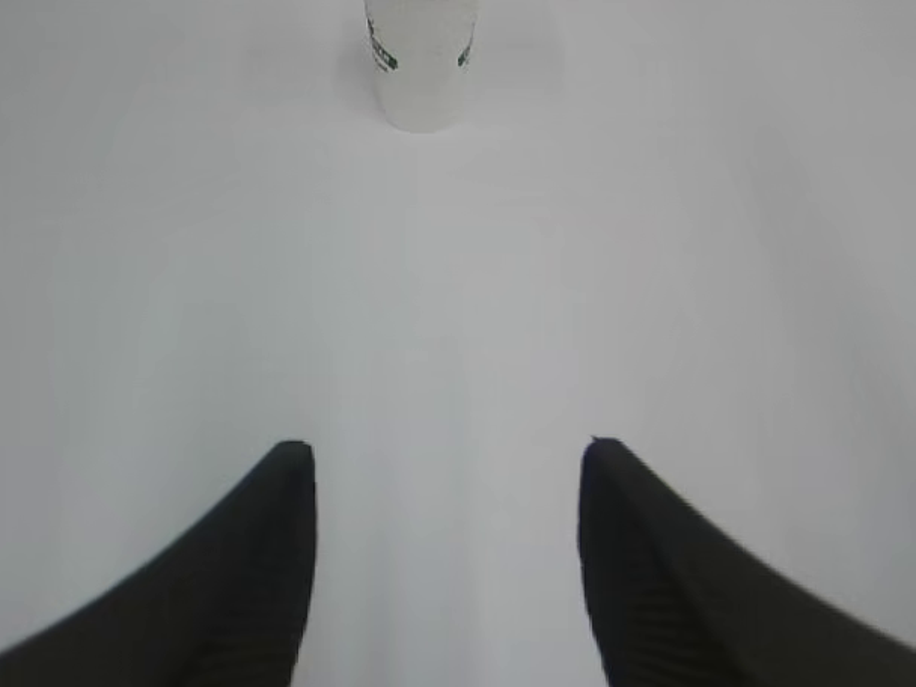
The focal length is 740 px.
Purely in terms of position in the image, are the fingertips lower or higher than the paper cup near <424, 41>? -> lower
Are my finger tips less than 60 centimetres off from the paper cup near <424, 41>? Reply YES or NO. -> YES
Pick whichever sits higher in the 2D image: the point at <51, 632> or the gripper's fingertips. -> the gripper's fingertips
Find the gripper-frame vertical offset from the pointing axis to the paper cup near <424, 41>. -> up: 6.1 centimetres
